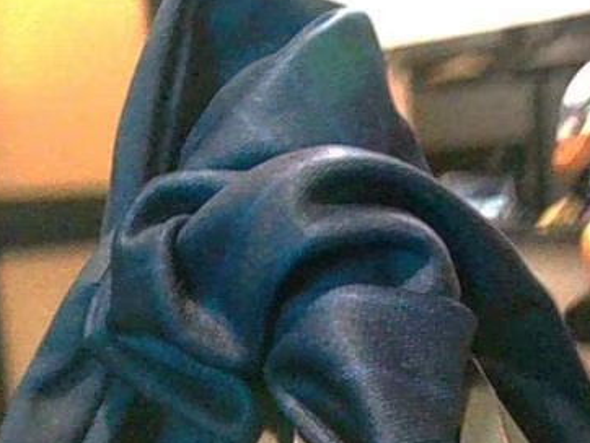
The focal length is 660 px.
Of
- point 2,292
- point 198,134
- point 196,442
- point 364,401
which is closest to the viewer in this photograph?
point 364,401

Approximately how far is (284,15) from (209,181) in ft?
0.14

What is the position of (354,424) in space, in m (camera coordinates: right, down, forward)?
(0.006, 0.021, 0.068)

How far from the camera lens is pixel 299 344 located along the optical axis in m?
0.07

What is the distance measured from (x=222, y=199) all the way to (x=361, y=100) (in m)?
0.04

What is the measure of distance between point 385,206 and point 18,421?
2.82 inches

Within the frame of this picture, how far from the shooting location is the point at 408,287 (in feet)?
0.26

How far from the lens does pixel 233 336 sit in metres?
0.09

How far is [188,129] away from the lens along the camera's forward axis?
122 mm

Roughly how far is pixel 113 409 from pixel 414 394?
50mm

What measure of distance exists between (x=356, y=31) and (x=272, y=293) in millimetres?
55

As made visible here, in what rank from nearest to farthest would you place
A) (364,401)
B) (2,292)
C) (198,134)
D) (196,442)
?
(364,401) → (196,442) → (198,134) → (2,292)

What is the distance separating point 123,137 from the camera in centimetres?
12.2

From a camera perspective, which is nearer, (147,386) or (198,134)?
(147,386)

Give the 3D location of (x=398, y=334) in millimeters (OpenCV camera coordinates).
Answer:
(12, 13, 73)

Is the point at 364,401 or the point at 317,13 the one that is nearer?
the point at 364,401

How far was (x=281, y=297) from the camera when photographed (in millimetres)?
82

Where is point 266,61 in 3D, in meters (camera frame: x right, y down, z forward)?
(-0.005, -0.027, 0.115)

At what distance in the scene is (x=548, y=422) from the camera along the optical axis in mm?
106

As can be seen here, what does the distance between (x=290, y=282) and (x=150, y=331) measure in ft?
0.07

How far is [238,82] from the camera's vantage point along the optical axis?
11.8 cm

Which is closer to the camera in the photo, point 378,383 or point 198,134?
point 378,383

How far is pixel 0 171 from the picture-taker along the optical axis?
91.5cm
